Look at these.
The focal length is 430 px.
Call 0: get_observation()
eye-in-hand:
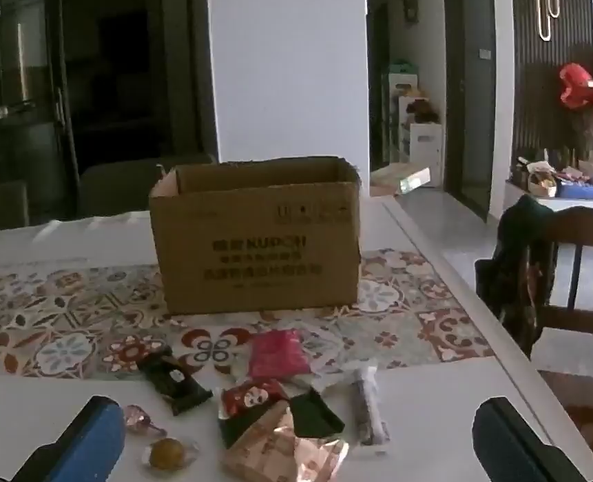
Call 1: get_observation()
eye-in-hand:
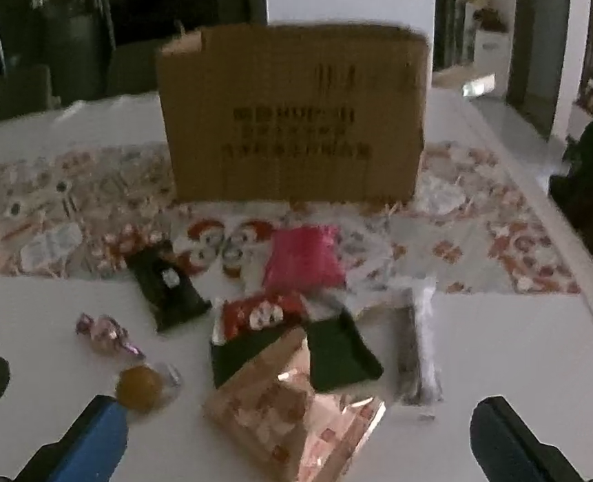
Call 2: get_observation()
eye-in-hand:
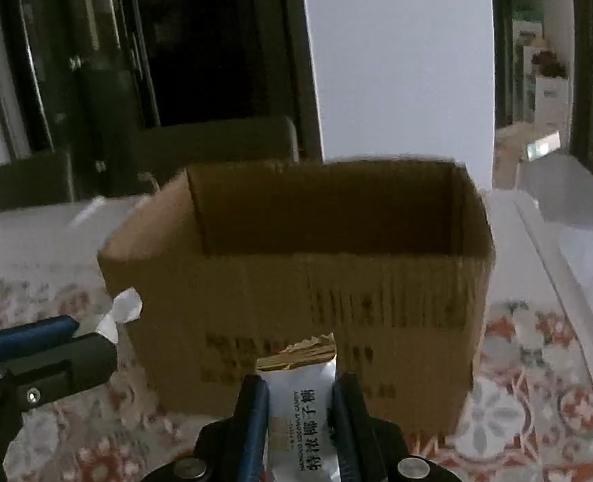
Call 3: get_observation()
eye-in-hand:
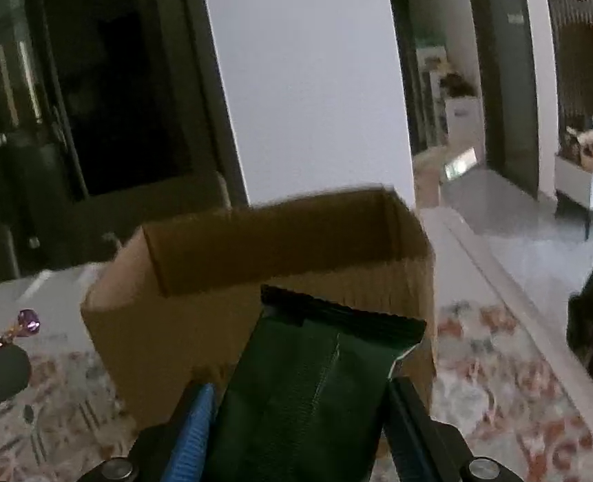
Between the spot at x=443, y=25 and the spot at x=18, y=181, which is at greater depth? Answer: spot at x=443, y=25
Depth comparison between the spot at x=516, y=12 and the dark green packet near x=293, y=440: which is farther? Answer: spot at x=516, y=12
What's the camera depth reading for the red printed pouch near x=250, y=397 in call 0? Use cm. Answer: 33.1
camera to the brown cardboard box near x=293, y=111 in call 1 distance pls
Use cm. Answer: 34.3
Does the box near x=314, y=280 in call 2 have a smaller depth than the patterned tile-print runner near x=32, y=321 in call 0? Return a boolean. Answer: True
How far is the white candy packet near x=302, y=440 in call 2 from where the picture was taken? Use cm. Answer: 10.4
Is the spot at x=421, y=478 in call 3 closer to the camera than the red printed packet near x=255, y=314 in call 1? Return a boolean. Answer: True
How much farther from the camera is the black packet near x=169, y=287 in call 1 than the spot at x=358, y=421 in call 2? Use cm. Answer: 19.9
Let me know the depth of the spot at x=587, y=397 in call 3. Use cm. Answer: 27.1
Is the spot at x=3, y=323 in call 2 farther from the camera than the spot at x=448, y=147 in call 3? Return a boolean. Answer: False
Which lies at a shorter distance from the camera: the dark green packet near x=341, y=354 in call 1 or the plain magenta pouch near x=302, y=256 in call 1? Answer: dark green packet
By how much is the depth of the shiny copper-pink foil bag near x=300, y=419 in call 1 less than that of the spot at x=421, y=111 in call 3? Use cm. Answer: 343.2
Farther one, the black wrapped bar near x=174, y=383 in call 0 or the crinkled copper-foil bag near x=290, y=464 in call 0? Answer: black wrapped bar
